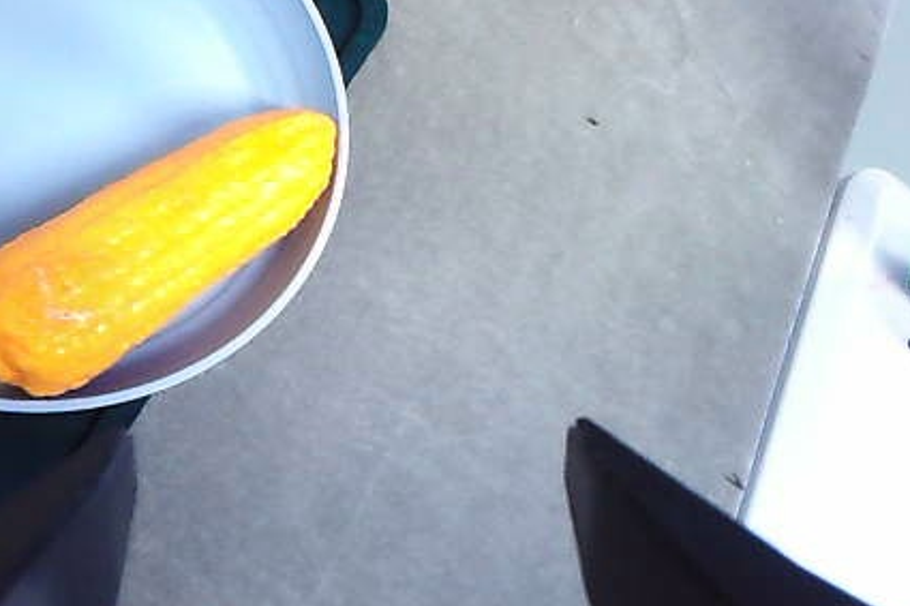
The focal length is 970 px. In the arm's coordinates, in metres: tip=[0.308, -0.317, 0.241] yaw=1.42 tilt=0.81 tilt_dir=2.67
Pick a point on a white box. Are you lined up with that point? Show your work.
White box: at (874, 388)
Spot straight below the gripper: (154, 560)
Error right in the image ≈ 0.322 m
Error up in the image ≈ 0.079 m
Image right, in the arm's axes = (cos(yaw), sin(yaw)) = (cos(1.42), sin(1.42)) = (0.150, 0.989)
Image up, in the arm's axes = (-sin(yaw), cos(yaw)) = (-0.989, 0.150)
Move = error right · image right + error up · image up = 0.322 · (0.150, 0.989) + 0.079 · (-0.989, 0.150) = (-0.030, 0.330) m
Goal = tip + move = (0.308, -0.317) + (-0.030, 0.330) = (0.278, 0.013) m
Length of the move = √((-0.030)² + 0.330²) = 0.331 m
Lined up (within 0.02 m)? 0.331 ≥ 0.02, so no
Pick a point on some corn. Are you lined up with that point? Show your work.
Corn: at (150, 251)
Spot straight below the gripper: (154, 560)
Error right in the image ≈ -0.015 m
Error up in the image ≈ 0.080 m
Image right, in the arm's axes = (cos(yaw), sin(yaw)) = (cos(1.42), sin(1.42)) = (0.150, 0.989)
Image up, in the arm's axes = (-sin(yaw), cos(yaw)) = (-0.989, 0.150)
Move = error right · image right + error up · image up = -0.015 · (0.150, 0.989) + 0.080 · (-0.989, 0.150) = (-0.081, -0.003) m
Goal = tip + move = (0.308, -0.317) + (-0.081, -0.003) = (0.227, -0.320) m
Length of the move = √((-0.081)² + (-0.003)²) = 0.081 m
Lined up (within 0.02 m)? 0.081 ≥ 0.02, so no
